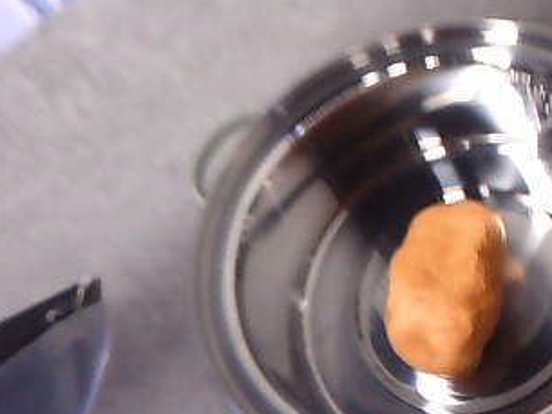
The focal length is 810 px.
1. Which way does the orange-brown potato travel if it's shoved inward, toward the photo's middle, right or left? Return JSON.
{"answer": "left"}
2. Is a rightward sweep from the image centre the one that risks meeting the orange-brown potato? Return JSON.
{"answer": "yes"}
